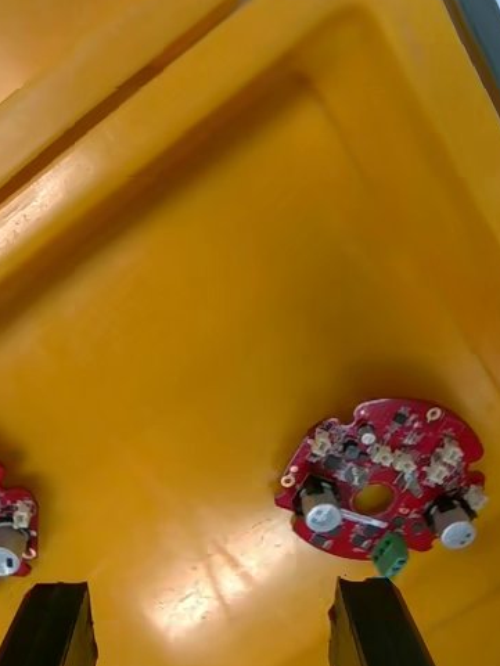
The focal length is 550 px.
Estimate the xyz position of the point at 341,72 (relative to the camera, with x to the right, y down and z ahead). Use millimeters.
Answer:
(29, -84, 178)

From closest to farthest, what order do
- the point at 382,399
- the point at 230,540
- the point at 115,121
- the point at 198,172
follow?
the point at 115,121 < the point at 198,172 < the point at 382,399 < the point at 230,540

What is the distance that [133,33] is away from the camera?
135 mm

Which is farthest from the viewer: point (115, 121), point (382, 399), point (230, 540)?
point (230, 540)

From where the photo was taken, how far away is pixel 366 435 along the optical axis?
0.233 metres

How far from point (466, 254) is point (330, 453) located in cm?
9.9

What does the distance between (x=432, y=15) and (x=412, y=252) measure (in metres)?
0.098

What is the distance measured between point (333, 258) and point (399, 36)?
93 millimetres

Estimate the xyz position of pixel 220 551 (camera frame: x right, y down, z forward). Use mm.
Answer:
(-14, 104, 255)

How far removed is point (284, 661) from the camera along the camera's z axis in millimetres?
279

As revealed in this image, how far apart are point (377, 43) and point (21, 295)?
0.497 feet

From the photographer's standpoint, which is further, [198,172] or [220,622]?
[220,622]

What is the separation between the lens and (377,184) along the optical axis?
21.7 cm

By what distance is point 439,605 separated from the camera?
0.933 ft

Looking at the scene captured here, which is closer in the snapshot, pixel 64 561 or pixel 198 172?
pixel 198 172

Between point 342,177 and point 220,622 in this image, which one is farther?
point 220,622

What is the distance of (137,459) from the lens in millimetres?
235

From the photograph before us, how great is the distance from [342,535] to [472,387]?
91mm

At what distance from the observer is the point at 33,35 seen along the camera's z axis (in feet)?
0.610

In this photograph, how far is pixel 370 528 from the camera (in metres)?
0.256

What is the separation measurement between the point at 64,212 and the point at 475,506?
21.4cm

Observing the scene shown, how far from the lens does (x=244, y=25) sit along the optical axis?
138 mm

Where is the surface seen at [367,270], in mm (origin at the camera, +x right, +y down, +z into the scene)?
(48, -26, 228)
